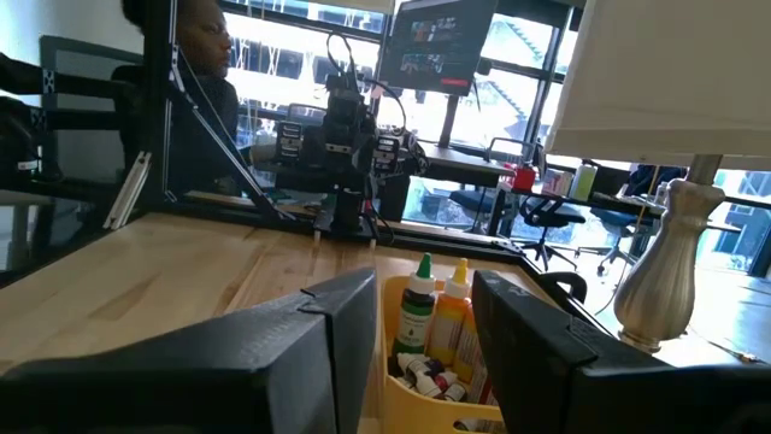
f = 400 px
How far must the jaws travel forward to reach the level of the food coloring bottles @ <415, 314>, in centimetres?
25.2 cm.
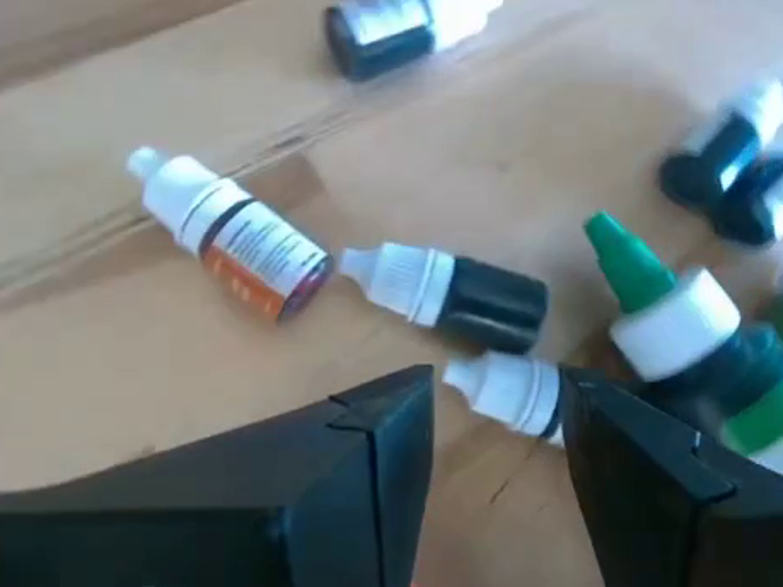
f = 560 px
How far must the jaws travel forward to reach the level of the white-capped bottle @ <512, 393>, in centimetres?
1.3 cm.
